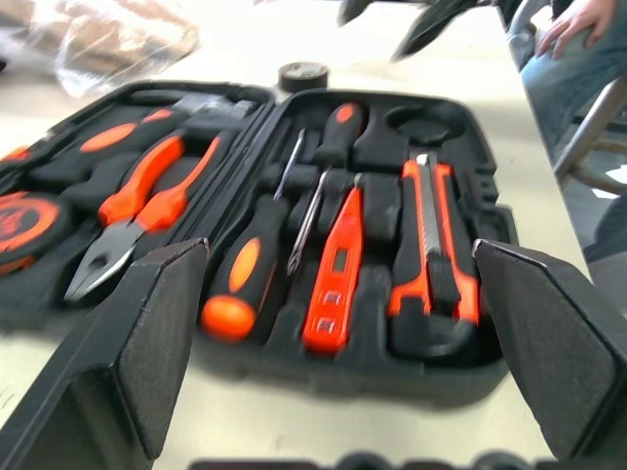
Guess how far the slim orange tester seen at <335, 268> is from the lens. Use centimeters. That's 18.7 cm.
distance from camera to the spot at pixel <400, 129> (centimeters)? 29.6 cm, roughly.
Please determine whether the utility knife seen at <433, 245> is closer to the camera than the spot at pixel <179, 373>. No
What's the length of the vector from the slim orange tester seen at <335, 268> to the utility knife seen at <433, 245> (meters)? The distance is about 0.050 m.
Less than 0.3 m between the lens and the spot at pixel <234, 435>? Yes
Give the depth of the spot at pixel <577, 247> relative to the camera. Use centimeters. Close to 22.7 cm.
